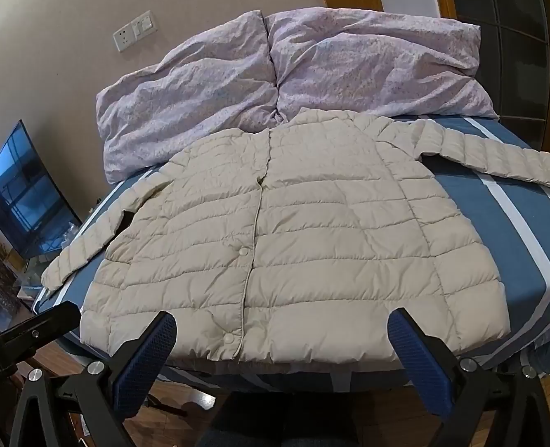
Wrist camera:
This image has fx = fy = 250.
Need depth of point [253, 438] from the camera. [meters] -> Approximately 0.323 meters.
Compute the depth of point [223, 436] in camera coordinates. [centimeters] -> Roughly 31.8 centimeters from the viewpoint.
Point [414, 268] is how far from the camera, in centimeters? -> Point [414, 268] sits about 21.2 centimeters away.
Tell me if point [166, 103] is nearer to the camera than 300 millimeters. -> No.
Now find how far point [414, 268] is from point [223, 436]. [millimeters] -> 410 millimeters or so.
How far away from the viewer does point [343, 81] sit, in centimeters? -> I'd say 52.3 centimeters.
